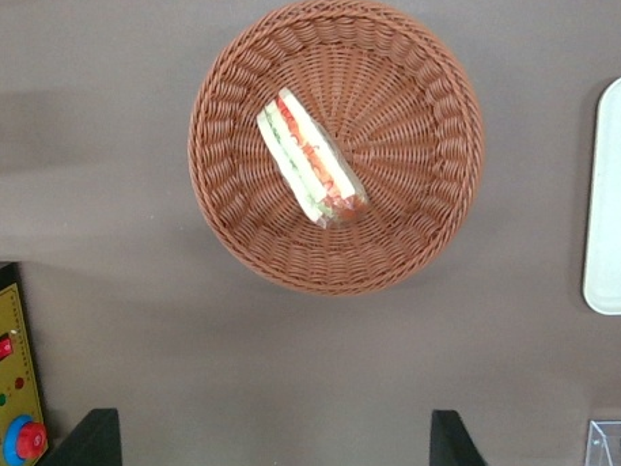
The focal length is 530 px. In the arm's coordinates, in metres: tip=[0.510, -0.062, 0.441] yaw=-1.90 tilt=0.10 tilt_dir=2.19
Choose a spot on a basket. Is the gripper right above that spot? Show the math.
Basket: at (379, 82)
Where the gripper would land: (323, 221)
Error right in the image ≈ 0.055 m
Error up in the image ≈ 0.122 m
Image right, in the arm's axes = (cos(yaw), sin(yaw)) = (cos(-1.90), sin(-1.90)) = (-0.323, -0.946)
Image up, in the arm's axes = (-sin(yaw), cos(yaw)) = (0.946, -0.323)
Move = error right × image right + error up × image up = 0.055 × (-0.323, -0.946) + 0.122 × (0.946, -0.323) = (0.098, -0.091) m
Goal = tip + move = (0.510, -0.062) + (0.098, -0.091) = (0.608, -0.153) m
Distance to move = √(0.098² + (-0.091)²) = 0.134 m
Lined up (within 0.02 m)? 0.134 ≥ 0.02, so no
